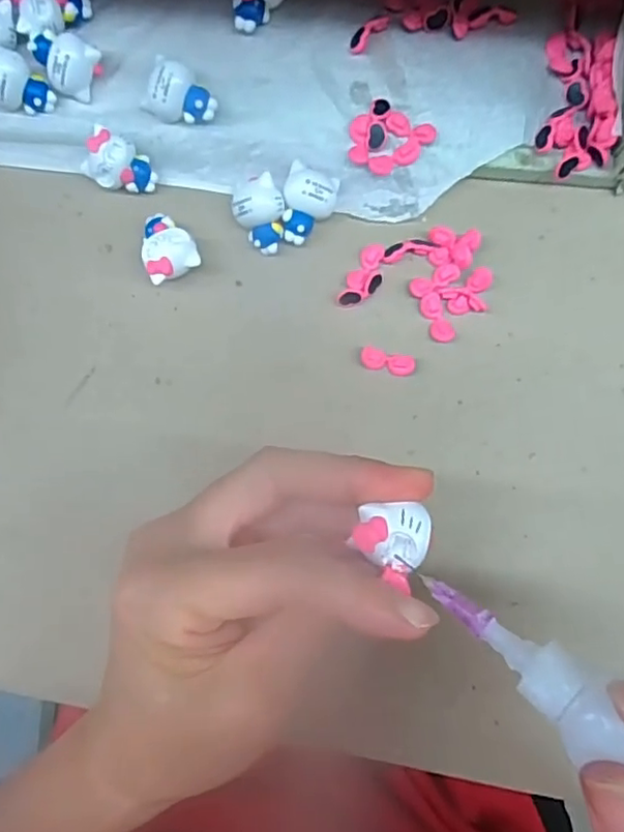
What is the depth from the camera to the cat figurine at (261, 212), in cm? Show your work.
Edges: (265, 170), (264, 254)
Actual span across the line of sight ~ 3.9 cm
Span in the image = sqrt((265 - 264)**2 + (254 - 170)**2) = 84 px
Focal length ~ 620 px
Distance from the camera = focal length * actual span / span in the image = 620 * 3.9 / 84 = 28.8 cm
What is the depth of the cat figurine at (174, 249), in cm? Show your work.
Edges: (155, 214), (178, 278)
Actual span across the line of sight ~ 3.3 cm
Span in the image = sqrt((178 - 155)**2 + (278 - 214)**2) = 68 px
Distance from the camera = focal length * actual span / span in the image = 620 * 3.3 / 68 = 30.1 cm
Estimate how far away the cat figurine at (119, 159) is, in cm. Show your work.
Edges: (85, 143), (156, 186)
Actual span across the line of sight ~ 4.0 cm
Span in the image = sqrt((156 - 85)**2 + (186 - 143)**2) = 83 px
Distance from the camera = focal length * actual span / span in the image = 620 * 4.0 / 83 = 29.9 cm
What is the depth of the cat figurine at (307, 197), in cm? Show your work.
Edges: (299, 160), (299, 245)
Actual span across the line of sight ~ 4.0 cm
Span in the image = 245 - 160 = 85 px
Distance from the camera = focal length * actual span / span in the image = 620 * 4.0 / 85 = 29.2 cm
